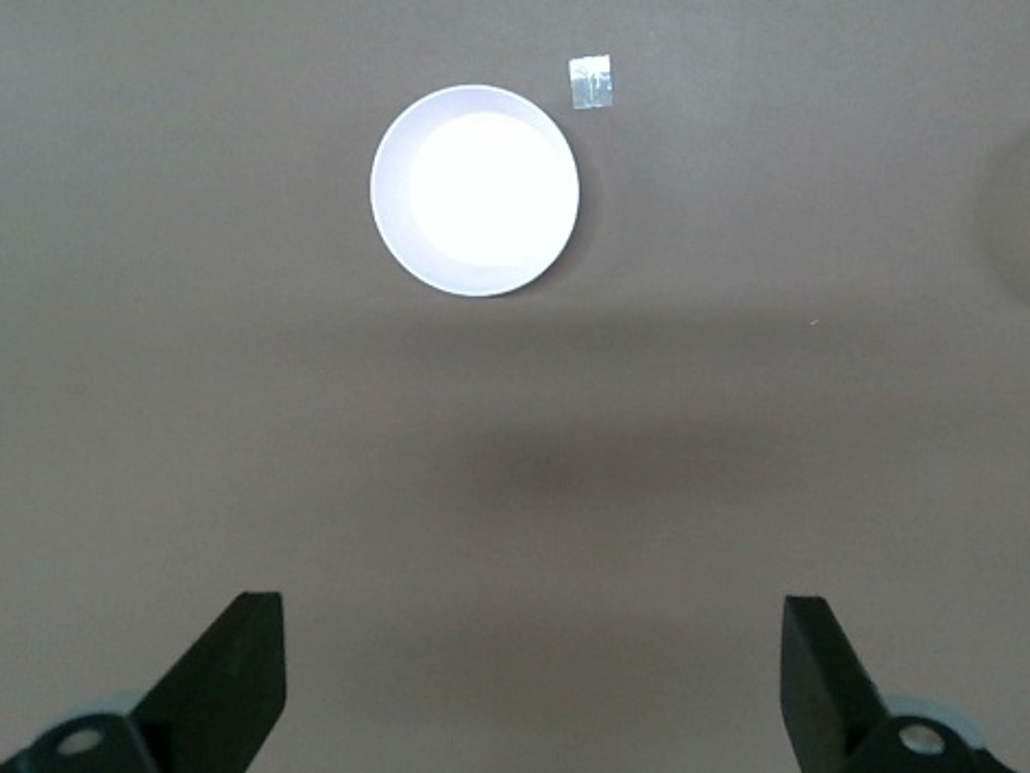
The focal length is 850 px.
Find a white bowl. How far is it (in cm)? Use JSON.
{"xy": [475, 175], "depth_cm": 52.1}
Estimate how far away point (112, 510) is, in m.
0.565
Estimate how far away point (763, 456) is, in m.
0.541
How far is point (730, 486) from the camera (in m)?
0.545
